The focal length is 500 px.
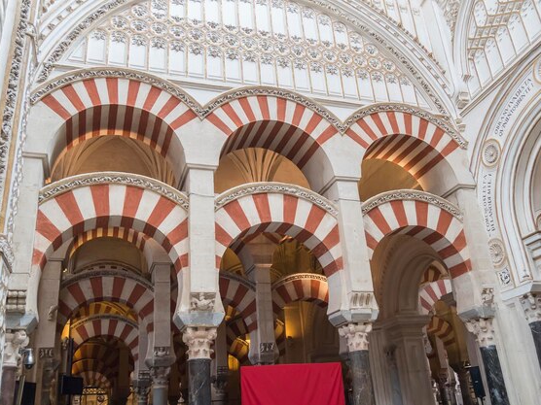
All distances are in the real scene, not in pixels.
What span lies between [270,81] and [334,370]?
455 cm

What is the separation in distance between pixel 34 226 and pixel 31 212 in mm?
190

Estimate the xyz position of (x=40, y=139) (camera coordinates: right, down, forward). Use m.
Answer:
(-2.97, -0.82, 6.45)

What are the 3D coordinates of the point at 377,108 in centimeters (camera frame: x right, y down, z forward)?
(177, -157, 833)

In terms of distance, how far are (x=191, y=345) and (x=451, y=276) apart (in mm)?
4328

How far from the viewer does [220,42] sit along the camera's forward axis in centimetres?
822

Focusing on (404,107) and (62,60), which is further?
(404,107)

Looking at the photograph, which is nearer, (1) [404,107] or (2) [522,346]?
(2) [522,346]

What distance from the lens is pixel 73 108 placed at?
679cm

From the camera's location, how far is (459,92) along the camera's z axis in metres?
8.87

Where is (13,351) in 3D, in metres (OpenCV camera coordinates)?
(-2.82, 1.63, 5.48)

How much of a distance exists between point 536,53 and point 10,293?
7752mm

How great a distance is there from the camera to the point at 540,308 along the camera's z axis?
22.9ft

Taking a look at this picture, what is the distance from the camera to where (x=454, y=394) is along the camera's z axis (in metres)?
16.3

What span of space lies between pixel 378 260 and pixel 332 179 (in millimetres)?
3970

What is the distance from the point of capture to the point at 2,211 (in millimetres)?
3834

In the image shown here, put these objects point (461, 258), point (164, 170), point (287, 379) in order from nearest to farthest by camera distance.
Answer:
point (287, 379)
point (461, 258)
point (164, 170)

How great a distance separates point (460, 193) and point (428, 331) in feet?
24.8

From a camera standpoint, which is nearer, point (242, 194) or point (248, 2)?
point (242, 194)

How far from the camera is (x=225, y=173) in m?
10.8

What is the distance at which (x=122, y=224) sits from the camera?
6637 millimetres

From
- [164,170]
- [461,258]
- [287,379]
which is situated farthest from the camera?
[164,170]

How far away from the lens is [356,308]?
6.85 meters
